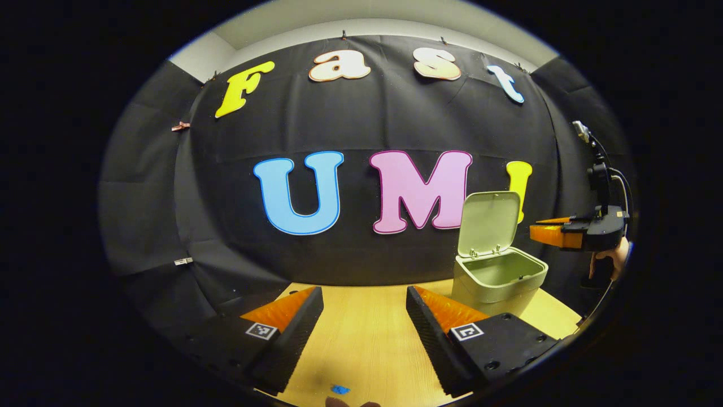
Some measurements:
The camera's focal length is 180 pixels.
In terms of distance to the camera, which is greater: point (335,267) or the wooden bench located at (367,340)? Point (335,267).
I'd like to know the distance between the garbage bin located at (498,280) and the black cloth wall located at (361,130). 70.8 cm.
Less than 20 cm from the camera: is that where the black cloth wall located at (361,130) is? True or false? False.
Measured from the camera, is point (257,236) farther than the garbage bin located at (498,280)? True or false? True.
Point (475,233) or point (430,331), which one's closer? Point (430,331).
